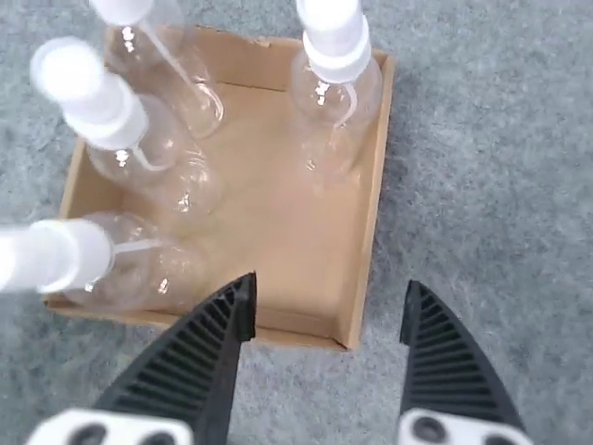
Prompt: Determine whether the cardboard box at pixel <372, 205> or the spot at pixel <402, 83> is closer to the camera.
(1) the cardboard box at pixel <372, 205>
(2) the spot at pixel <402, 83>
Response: (1) the cardboard box at pixel <372, 205>

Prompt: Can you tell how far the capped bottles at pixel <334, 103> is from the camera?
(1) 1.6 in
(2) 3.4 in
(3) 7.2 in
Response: (3) 7.2 in

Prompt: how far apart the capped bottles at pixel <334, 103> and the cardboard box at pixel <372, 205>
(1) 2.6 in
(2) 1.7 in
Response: (1) 2.6 in

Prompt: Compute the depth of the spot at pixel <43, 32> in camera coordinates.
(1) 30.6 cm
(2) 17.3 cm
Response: (1) 30.6 cm

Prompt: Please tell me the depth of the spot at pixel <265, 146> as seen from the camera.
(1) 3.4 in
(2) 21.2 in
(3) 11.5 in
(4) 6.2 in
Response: (3) 11.5 in

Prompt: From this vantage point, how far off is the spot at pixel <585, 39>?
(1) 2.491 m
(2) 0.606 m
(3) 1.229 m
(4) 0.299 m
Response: (4) 0.299 m

